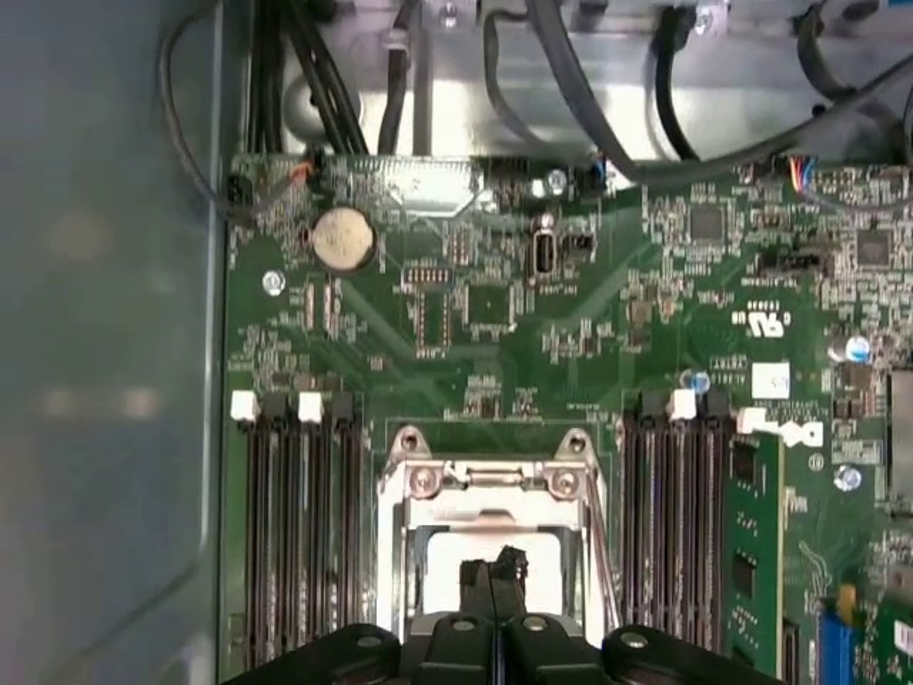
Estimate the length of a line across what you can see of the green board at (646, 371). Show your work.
Physical size: about 22.8 cm
Endpoints: (262, 220), (886, 466)
Size in the image = sqrt((886 - 262)^2 + (466 - 220)^2) = 671 px
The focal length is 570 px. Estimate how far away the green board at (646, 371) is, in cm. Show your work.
Depth = focal length * physical size / size in the image = 570 * 22.8 / 671 = 19.4 cm
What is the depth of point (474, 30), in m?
0.206
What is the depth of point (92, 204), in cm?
12.2
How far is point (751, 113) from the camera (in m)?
0.207
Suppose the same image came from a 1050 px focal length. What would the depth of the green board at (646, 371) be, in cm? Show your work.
Depth = focal length * physical size / size in the image = 1050 * 22.8 / 671 = 35.7 cm
